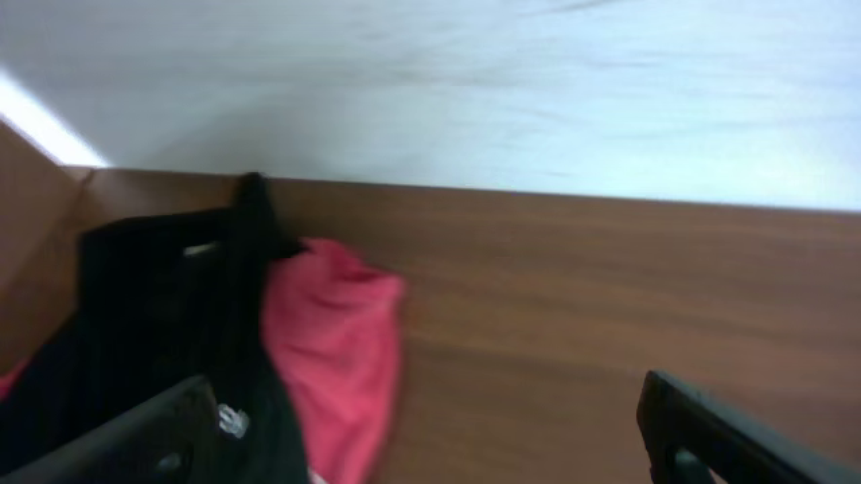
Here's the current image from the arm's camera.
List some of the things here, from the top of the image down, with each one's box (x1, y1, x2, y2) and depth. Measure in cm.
black cloth: [0, 175, 308, 484]; 32.4 cm
red cloth: [261, 239, 402, 484]; 29.7 cm

